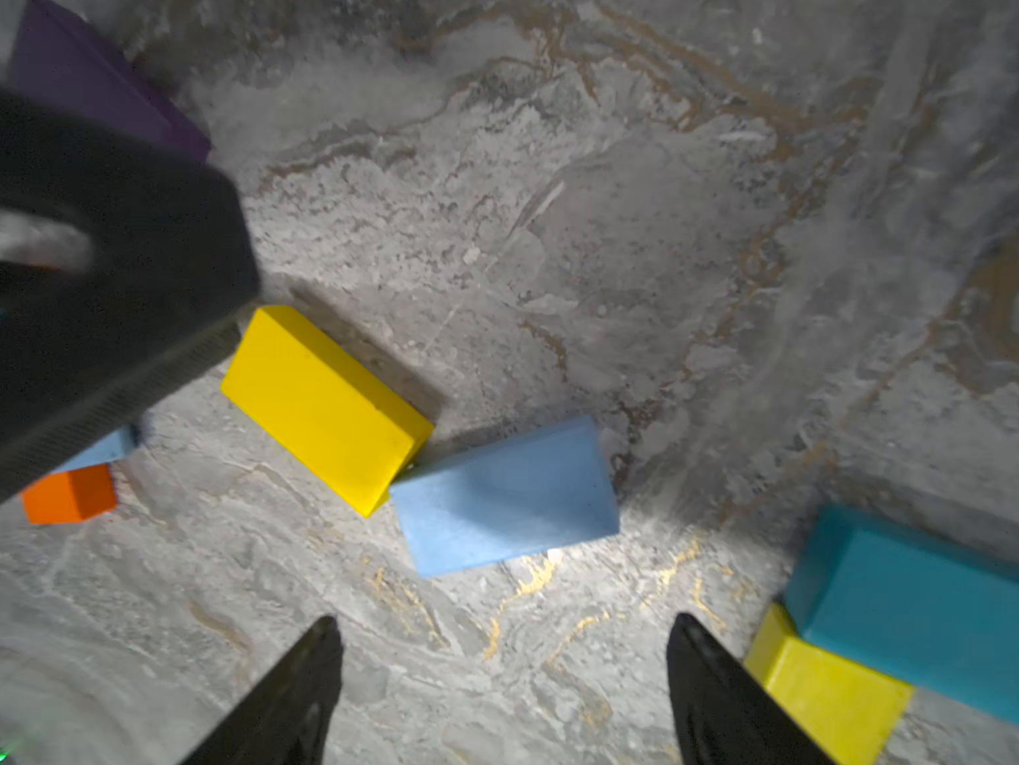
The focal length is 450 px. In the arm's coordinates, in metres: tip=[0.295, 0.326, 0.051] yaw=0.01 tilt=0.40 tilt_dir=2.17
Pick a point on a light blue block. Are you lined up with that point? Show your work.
Light blue block: pixel (517, 498)
Where the gripper would land: (545, 550)
Offset right in the picture: about -0.005 m
Offset up in the picture: about 0.021 m
Picture right, in the arm's axes = (cos(yaw), sin(yaw)) = (cos(0.01), sin(0.01)) = (1.000, 0.010)
Picture up, in the arm's axes = (-sin(yaw), cos(yaw)) = (-0.010, 1.000)
Move = offset right * picture right + offset up * picture up = -0.005 * (1.000, 0.010) + 0.021 * (-0.010, 1.000) = (-0.005, 0.021) m
Goal = tip + move = (0.295, 0.326) + (-0.005, 0.021) = (0.290, 0.347) m
Length of the move = sqrt((-0.005)^2 + 0.021^2) = 0.022 m
Lined up (within 0.02 m)? 0.022 >= 0.02, so no
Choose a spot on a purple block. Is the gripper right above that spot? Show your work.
Purple block: pixel (67, 67)
Where the gripper would land: (545, 550)
Offset right in the picture: about -0.141 m
Offset up in the picture: about 0.132 m
Picture right, in the arm's axes = (cos(yaw), sin(yaw)) = (cos(0.01), sin(0.01)) = (1.000, 0.010)
Picture up, in the arm's axes = (-sin(yaw), cos(yaw)) = (-0.010, 1.000)
Move = offset right * picture right + offset up * picture up = -0.141 * (1.000, 0.010) + 0.132 * (-0.010, 1.000) = (-0.142, 0.131) m
Goal = tip + move = (0.295, 0.326) + (-0.142, 0.131) = (0.153, 0.457) m
Length of the move = sqrt((-0.142)^2 + 0.131^2) = 0.193 m
Lined up (within 0.02 m)? 0.193 >= 0.02, so no
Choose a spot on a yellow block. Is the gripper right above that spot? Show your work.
Yellow block: pixel (305, 390)
Where the gripper would land: (545, 550)
Offset right in the picture: about -0.069 m
Offset up in the picture: about 0.046 m
Picture right, in the arm's axes = (cos(yaw), sin(yaw)) = (cos(0.01), sin(0.01)) = (1.000, 0.010)
Picture up, in the arm's axes = (-sin(yaw), cos(yaw)) = (-0.010, 1.000)
Move = offset right * picture right + offset up * picture up = -0.069 * (1.000, 0.010) + 0.046 * (-0.010, 1.000) = (-0.069, 0.045) m
Goal = tip + move = (0.295, 0.326) + (-0.069, 0.045) = (0.226, 0.371) m
Length of the move = sqrt((-0.069)^2 + 0.045^2) = 0.082 m
Lined up (within 0.02 m)? 0.082 >= 0.02, so no
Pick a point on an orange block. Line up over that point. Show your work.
Orange block: pixel (71, 495)
Where the gripper would land: (545, 550)
Offset right in the picture: about -0.173 m
Offset up in the picture: about 0.005 m
Picture right, in the arm's axes = (cos(yaw), sin(yaw)) = (cos(0.01), sin(0.01)) = (1.000, 0.010)
Picture up, in the arm's axes = (-sin(yaw), cos(yaw)) = (-0.010, 1.000)
Move = offset right * picture right + offset up * picture up = -0.173 * (1.000, 0.010) + 0.005 * (-0.010, 1.000) = (-0.173, 0.003) m
Goal = tip + move = (0.295, 0.326) + (-0.173, 0.003) = (0.122, 0.329) m
Length of the move = sqrt((-0.173)^2 + 0.003^2) = 0.173 m
Already lined up (within 0.02 m)? 0.173 >= 0.02, so no
